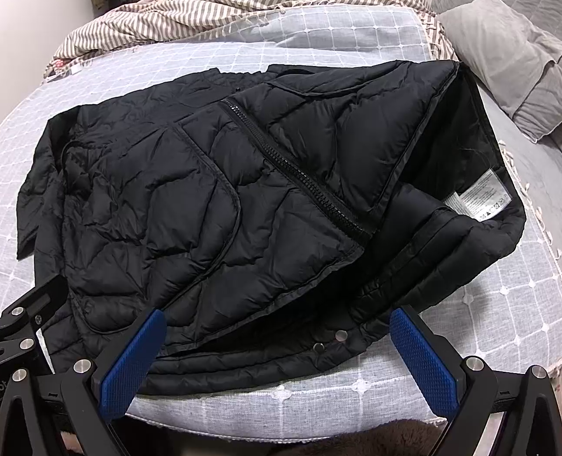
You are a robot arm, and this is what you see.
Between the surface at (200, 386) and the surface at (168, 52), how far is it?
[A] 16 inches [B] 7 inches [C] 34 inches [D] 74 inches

[C] 34 inches

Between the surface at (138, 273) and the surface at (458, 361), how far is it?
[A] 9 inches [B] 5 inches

[A] 9 inches

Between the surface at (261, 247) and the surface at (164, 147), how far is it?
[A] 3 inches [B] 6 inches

[B] 6 inches

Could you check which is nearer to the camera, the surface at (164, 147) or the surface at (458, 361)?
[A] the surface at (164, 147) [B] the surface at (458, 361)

[B] the surface at (458, 361)

